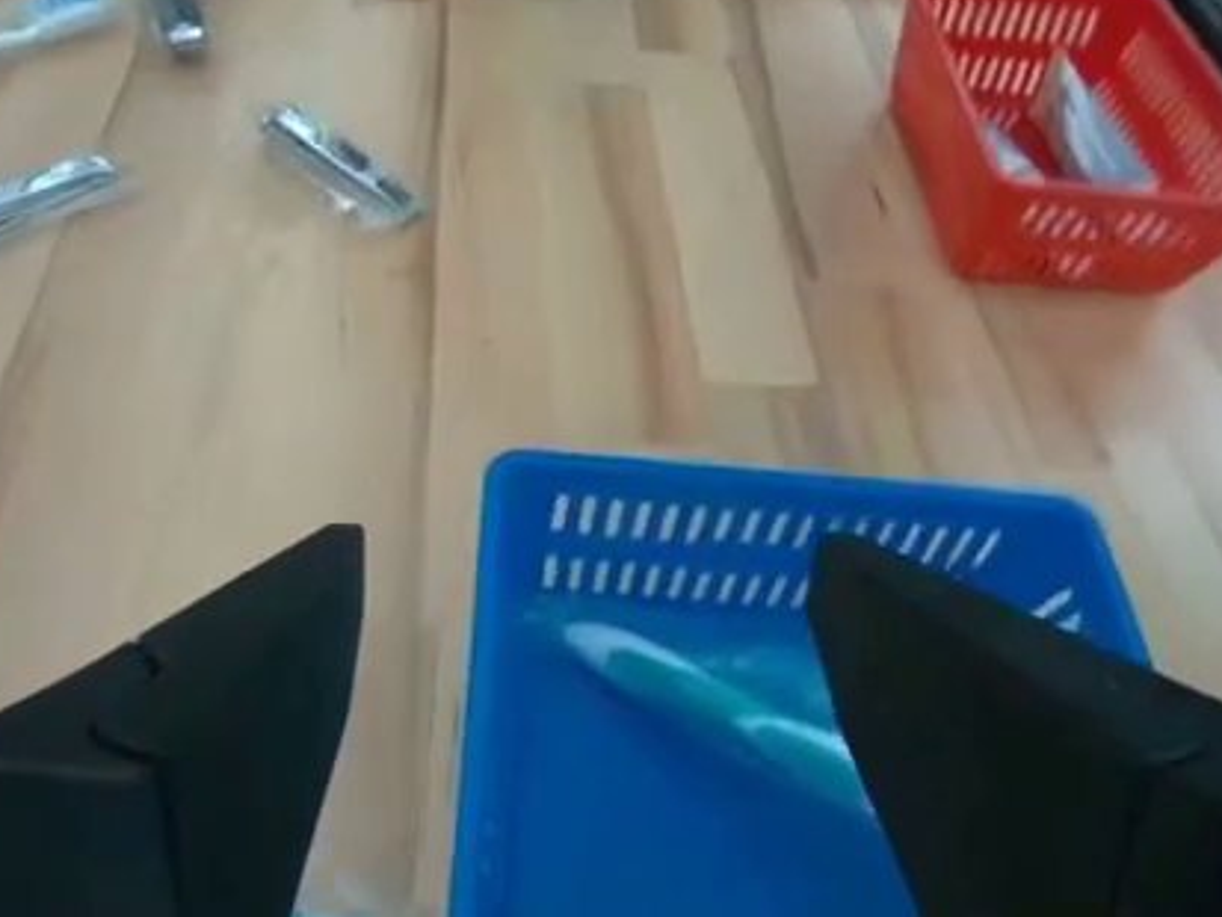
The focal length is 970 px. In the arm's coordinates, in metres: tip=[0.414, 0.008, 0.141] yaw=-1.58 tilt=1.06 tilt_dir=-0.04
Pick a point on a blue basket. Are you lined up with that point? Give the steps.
Blue basket: pixel (619, 832)
Where the gripper would land, going straight down: (517, 891)
Offset right in the picture ≈ 0.025 m
Offset up in the picture ≈ 0.014 m
Picture right, in the arm's axes = (cos(yaw), sin(yaw)) = (cos(-1.58), sin(-1.58)) = (-0.009, -1.000)
Picture up, in the arm's axes = (-sin(yaw), cos(yaw)) = (1.000, -0.009)
Move = offset right × picture right + offset up × picture up = 0.025 × (-0.009, -1.000) + 0.014 × (1.000, -0.009) = (0.014, -0.025) m
Goal = tip + move = (0.414, 0.008) + (0.014, -0.025) = (0.428, -0.017) m
Length of the move = √(0.014² + (-0.025)²) = 0.029 m
Lined up (within 0.02 m)? 0.029 ≥ 0.02, so no
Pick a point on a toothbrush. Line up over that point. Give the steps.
Toothbrush: pixel (66, 7)
Where the gripper would land, going straight down: (517, 891)
Offset right in the picture ≈ -0.205 m
Offset up in the picture ≈ 0.351 m
Picture right, in the arm's axes = (cos(yaw), sin(yaw)) = (cos(-1.58), sin(-1.58)) = (-0.009, -1.000)
Picture up, in the arm's axes = (-sin(yaw), cos(yaw)) = (1.000, -0.009)
Move = offset right × picture right + offset up × picture up = -0.205 × (-0.009, -1.000) + 0.351 × (1.000, -0.009) = (0.353, 0.202) m
Goal = tip + move = (0.414, 0.008) + (0.353, 0.202) = (0.767, 0.210) m
Length of the move = √(0.353² + 0.202²) = 0.407 m
Lined up before moving (within 0.02 m)? 0.407 ≥ 0.02, so no
